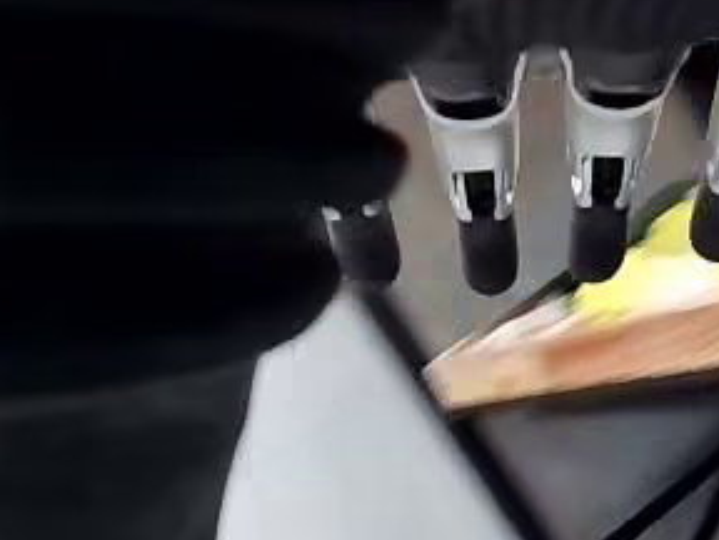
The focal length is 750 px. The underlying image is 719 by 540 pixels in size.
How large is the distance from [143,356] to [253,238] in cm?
1.3

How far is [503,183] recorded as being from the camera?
149mm

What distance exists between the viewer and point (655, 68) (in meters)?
0.12

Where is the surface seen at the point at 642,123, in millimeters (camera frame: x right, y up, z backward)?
(58, 30, -155)

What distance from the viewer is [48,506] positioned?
0.06 m

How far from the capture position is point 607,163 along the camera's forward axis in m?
0.17

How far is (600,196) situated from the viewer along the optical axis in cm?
16.8

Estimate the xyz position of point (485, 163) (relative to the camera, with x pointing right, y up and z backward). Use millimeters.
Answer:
(28, 23, -168)

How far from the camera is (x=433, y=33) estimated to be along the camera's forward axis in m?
0.07

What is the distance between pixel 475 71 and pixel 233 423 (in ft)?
0.21

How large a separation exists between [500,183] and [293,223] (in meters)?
0.09

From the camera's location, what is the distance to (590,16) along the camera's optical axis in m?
0.08

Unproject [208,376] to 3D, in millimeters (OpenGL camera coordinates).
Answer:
(-13, -9, -66)

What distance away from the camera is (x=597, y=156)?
0.538ft

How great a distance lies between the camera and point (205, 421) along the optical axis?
6.7 cm
